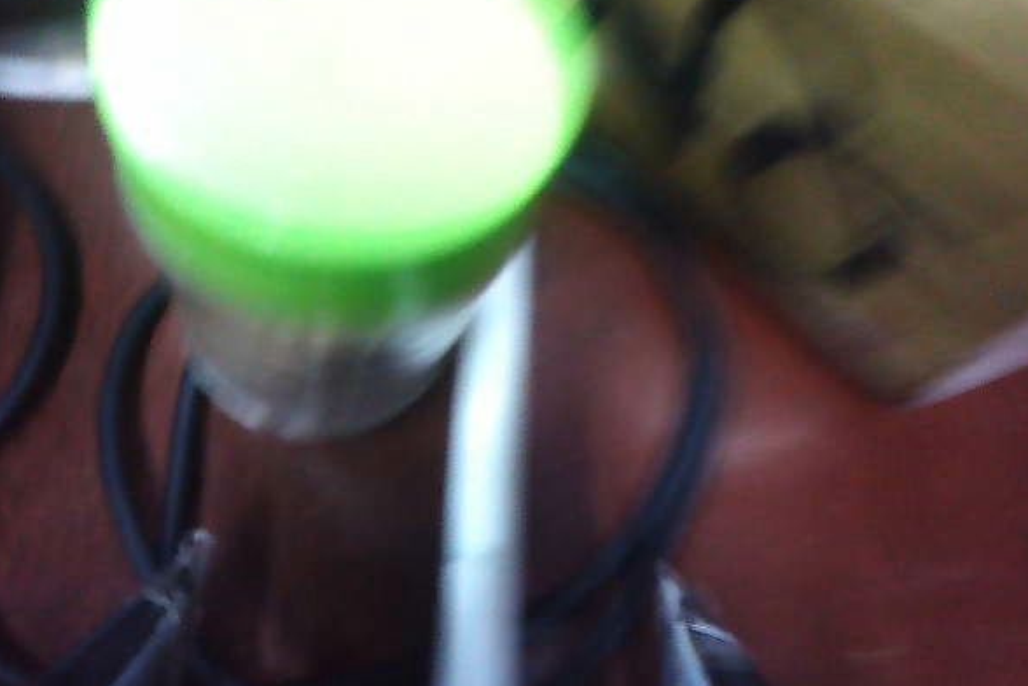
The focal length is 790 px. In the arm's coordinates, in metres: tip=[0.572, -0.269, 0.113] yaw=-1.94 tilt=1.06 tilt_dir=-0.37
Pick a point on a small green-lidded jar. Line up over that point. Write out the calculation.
Small green-lidded jar: at (338, 91)
Where the gripper would land: (435, 641)
Error right in the picture ≈ -0.008 m
Error up in the picture ≈ 0.039 m
Picture right, in the arm's axes = (cos(yaw), sin(yaw)) = (cos(-1.94), sin(-1.94)) = (-0.361, -0.933)
Picture up, in the arm's axes = (-sin(yaw), cos(yaw)) = (0.933, -0.361)
Move = error right * picture right + error up * picture up = -0.008 * (-0.361, -0.933) + 0.039 * (0.933, -0.361) = (0.039, -0.007) m
Goal = tip + move = (0.572, -0.269) + (0.039, -0.007) = (0.611, -0.276) m
Length of the move = sqrt(0.039^2 + (-0.007)^2) = 0.040 m
Already lined up (within 0.02 m)? 0.040 >= 0.02, so no
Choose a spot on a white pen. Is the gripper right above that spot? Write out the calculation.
White pen: at (486, 475)
Where the gripper would land: (435, 641)
Error right in the picture ≈ 0.007 m
Error up in the picture ≈ 0.024 m
Picture right, in the arm's axes = (cos(yaw), sin(yaw)) = (cos(-1.94), sin(-1.94)) = (-0.361, -0.933)
Picture up, in the arm's axes = (-sin(yaw), cos(yaw)) = (0.933, -0.361)
Move = error right * picture right + error up * picture up = 0.007 * (-0.361, -0.933) + 0.024 * (0.933, -0.361) = (0.020, -0.015) m
Goal = tip + move = (0.572, -0.269) + (0.020, -0.015) = (0.592, -0.284) m
Length of the move = sqrt(0.020^2 + (-0.015)^2) = 0.025 m
Lined up (within 0.02 m)? 0.025 >= 0.02, so no
